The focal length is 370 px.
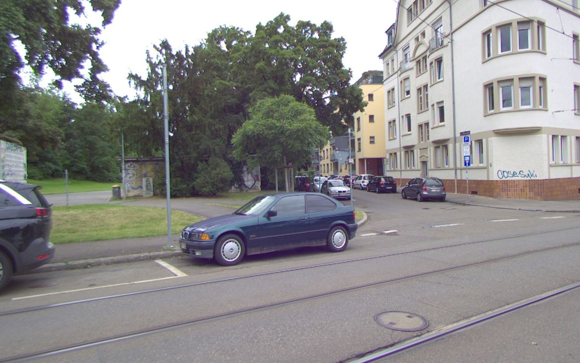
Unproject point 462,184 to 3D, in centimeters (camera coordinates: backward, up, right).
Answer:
(-2612, -19, 1241)

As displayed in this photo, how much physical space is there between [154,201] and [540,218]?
15210mm

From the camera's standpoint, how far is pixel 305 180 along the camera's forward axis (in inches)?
1438

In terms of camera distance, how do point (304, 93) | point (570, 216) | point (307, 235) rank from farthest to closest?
point (304, 93)
point (570, 216)
point (307, 235)

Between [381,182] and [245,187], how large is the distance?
13.0 metres

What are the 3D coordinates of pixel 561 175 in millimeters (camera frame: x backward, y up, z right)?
(-23334, 368, 17530)

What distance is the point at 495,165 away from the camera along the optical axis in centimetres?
2291

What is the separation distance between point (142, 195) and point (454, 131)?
2176 centimetres

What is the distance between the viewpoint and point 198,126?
24093 millimetres

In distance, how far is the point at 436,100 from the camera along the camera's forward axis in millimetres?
28840

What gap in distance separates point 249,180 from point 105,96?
1584cm

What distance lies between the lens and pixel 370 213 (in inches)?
612

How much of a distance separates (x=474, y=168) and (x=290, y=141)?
16225 mm

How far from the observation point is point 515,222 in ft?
39.5

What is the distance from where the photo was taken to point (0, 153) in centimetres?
1344

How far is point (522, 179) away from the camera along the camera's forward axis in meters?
22.3

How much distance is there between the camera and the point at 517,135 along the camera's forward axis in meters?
22.3

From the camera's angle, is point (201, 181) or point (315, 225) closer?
point (315, 225)

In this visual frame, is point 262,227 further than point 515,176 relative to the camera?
No

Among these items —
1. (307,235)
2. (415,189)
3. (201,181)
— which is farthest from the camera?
(415,189)

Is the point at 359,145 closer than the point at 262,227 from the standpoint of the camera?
No

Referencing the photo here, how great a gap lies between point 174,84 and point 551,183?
81.5 feet

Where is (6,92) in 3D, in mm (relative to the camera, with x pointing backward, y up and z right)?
(-10548, 2435, -8056)
